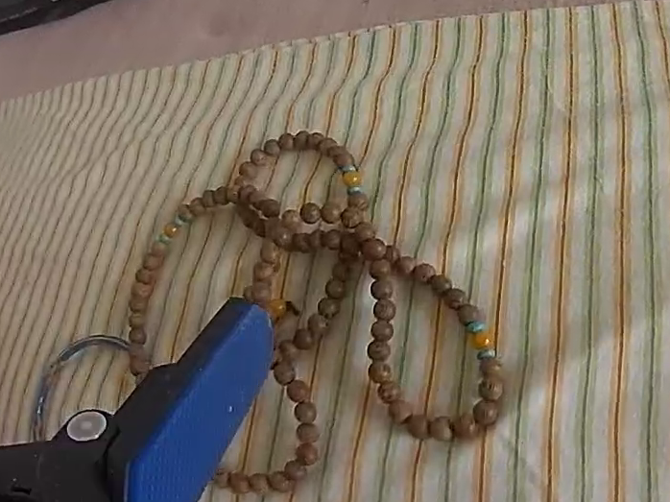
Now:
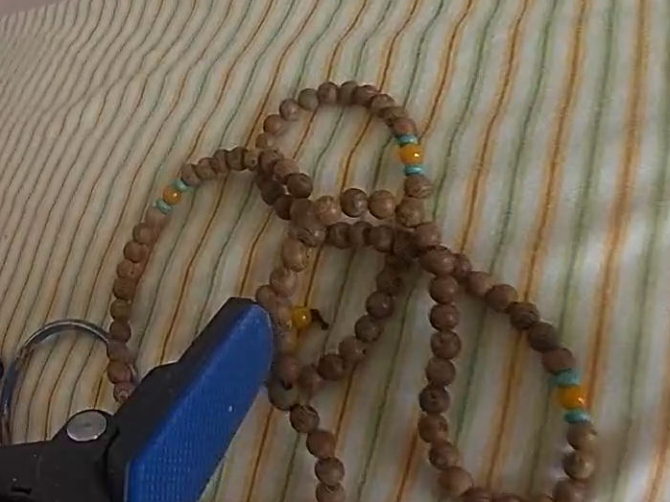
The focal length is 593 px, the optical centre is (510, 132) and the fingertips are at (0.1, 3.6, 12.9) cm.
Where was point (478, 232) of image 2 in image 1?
[405, 230]
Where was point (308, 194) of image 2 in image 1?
[277, 213]
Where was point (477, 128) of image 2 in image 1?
[399, 154]
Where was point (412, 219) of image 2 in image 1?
[353, 220]
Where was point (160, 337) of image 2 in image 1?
[170, 338]
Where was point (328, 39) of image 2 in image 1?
[284, 101]
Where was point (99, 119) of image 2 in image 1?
[102, 180]
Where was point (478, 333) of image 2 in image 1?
[409, 300]
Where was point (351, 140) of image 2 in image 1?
[307, 174]
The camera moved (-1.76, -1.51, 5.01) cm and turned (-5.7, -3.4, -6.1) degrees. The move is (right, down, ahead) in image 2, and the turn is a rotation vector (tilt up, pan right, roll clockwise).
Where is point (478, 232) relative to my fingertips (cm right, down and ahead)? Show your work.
Match in image 1: (405, 230)
Lens distortion: small
Without the rotation = (405, 230) rotated by (5.7, 3.4, 6.1) degrees = (435, 160)
Parallax in y = 160 − 232 = -72 px
Pixels from centre = 160 − 132 = 28 px
Depth = (focal length × move down − pixels from centre × move ahead) ÷ parallax = (593 × (-1.51) − 28 × 5.01) ÷ (-72) = (-895.43 − 140.28) ÷ (-72) = -1035.71 ÷ (-72) = 14.4 cm
Right of the camera = (x − centre x) × depth ÷ focal length = (478 − 510) × 14.4 ÷ 593 = -0.8 cm
Down from the camera = (y − centre y) × depth ÷ focal length = (232 − 132) × 14.4 ÷ 593 = 2.4 cm
From the fingertips = (right, down, depth) − fingertips = (-0.8, 2.4, 14.4) − (0.1, 3.6, 12.9) = (-0.9, -1.2, 1.5) cm
Would the fingertips close on that exact spot? no
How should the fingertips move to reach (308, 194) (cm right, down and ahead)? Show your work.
Match in image 1: (277, 213)
Lens distortion: noticeable, but triangulation still works here
Without the rotation = (277, 213) rotated by (5.7, 3.4, 6.1) degrees = (314, 130)
Parallax in y = 130 − 194 = -64 px
Pixels from centre = 130 − 132 = -2 px
Depth = (focal length × move down − pixels from centre × move ahead) ÷ parallax = (593 × (-1.51) − (-2) × 5.01) ÷ (-64) = (-895.43 − (-10.02)) ÷ (-64) = -885.41 ÷ (-64) = 13.8 cm
Right of the camera ≈ -4.9 cm
Down from the camera ≈ 1.5 cm
From the fingertips = (right, down, depth) − fingertips = (-4.9, 1.5, 13.8) − (0.1, 3.6, 12.9) = (-5.0, -2.1, 0.9) cm
Would the fingertips close on that exact spot? no
